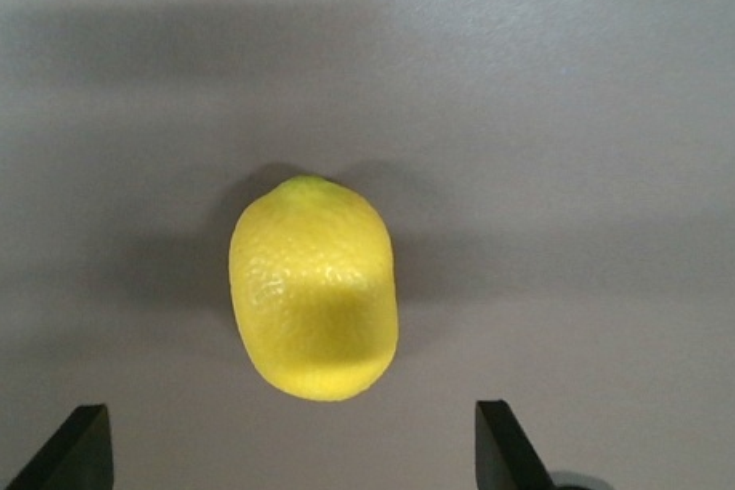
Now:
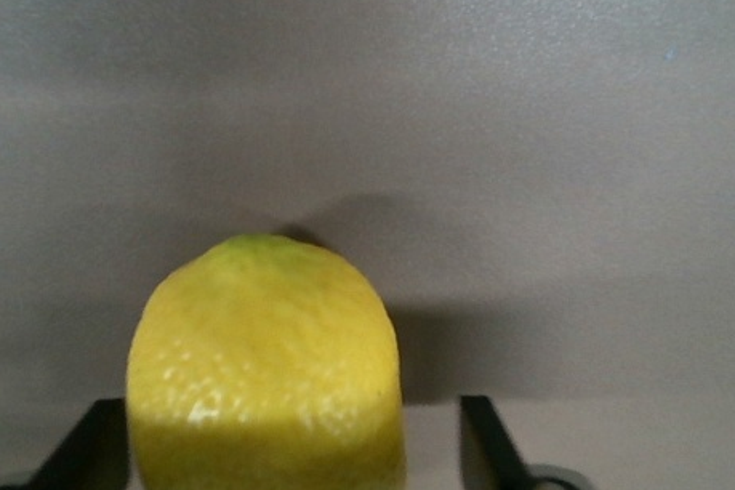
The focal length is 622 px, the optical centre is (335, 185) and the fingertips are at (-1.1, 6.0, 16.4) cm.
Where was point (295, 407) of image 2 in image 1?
[333, 265]
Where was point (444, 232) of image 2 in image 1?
[423, 186]
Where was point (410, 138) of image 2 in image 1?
[401, 124]
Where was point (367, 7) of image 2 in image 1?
[373, 41]
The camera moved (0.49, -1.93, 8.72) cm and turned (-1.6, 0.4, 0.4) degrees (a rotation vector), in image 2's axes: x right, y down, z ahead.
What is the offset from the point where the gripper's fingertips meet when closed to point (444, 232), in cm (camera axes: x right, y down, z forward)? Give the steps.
Same point in image 1: (423, 186)
Lens distortion: small
Corrected for the turn = (423, 186) rotated by (1.6, -0.4, -0.4) degrees = (419, 168)
Shift in y = 168 - 232 = -64 px
Pixels from centre = 168 - 185 = -17 px
Depth = (focal length * move down - pixels from centre * move ahead) / shift = (622 * (-1.93) - (-17) * 8.72) / (-64) = (-1200.46 - (-148.24)) / (-64) = -1052.22 / (-64) = 16.4 cm
Right of the camera = (x - centre x) * depth / focal length = (444 - 335) * 16.4 / 622 = 2.9 cm
Down from the camera = (y - centre y) * depth / focal length = (232 - 185) * 16.4 / 622 = 1.2 cm
Offset = (right, down, depth) - fingertips = (2.9, 1.2, 16.4) - (-1.1, 6.0, 16.4) = (4.0, -4.8, 0.0) cm
Between the fingers? no
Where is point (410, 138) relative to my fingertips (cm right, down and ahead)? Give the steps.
Same point in image 1: (401, 124)
Lens distortion: small
Corrected for the turn = (401, 124) rotated by (1.6, -0.4, -0.4) degrees = (396, 106)
Shift in y = 106 - 138 = -32 px
Pixels from centre = 106 - 185 = -79 px
Depth = (focal length * move down - pixels from centre * move ahead) / shift = (622 * (-1.93) - (-79) * 8.72) / (-32) = (-1200.46 - (-688.88)) / (-32) = -511.58 / (-32) = 16.0 cm
Right of the camera = (x - centre x) * depth / focal length = (410 - 335) * 16.0 / 622 = 1.9 cm
Down from the camera = (y - centre y) * depth / focal length = (138 - 185) * 16.0 / 622 = -1.2 cm
Offset = (right, down, depth) - fingertips = (1.9, -1.2, 16.0) - (-1.1, 6.0, 16.4) = (3.0, -7.2, -0.4) cm
Between the fingers? no
